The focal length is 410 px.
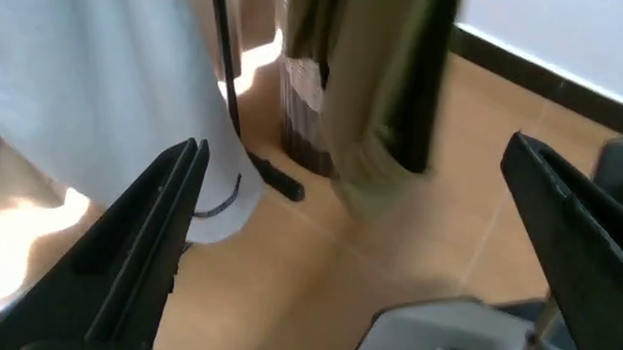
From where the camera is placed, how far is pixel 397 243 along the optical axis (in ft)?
3.035

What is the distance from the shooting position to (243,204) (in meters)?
0.594

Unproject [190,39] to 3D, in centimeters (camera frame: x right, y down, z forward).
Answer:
(-11.3, -12.8, 38.2)

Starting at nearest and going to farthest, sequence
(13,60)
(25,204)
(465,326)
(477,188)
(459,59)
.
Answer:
1. (13,60)
2. (465,326)
3. (25,204)
4. (477,188)
5. (459,59)

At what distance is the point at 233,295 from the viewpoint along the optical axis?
32.77 inches

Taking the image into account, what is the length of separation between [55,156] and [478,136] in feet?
3.309

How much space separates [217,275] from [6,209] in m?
0.426

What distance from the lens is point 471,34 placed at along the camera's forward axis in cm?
123.0

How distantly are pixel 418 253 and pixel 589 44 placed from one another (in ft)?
2.446

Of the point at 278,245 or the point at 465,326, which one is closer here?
the point at 465,326

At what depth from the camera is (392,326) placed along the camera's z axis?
565 mm

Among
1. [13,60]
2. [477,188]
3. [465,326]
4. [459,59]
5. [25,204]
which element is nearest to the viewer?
[13,60]

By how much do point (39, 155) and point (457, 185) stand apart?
0.883m

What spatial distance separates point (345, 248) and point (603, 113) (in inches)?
34.79

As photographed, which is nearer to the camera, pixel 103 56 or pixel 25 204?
pixel 103 56

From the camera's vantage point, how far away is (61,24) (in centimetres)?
32.4

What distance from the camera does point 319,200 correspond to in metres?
0.965

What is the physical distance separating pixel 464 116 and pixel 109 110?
3.253 ft

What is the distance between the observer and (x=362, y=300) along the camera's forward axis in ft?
2.781

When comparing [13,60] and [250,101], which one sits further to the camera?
[250,101]

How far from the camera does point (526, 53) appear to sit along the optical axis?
1.170 meters

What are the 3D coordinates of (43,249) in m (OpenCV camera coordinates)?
(-0.552, 0.153, 0.853)

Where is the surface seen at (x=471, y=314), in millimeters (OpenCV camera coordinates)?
(228, 199, 576)
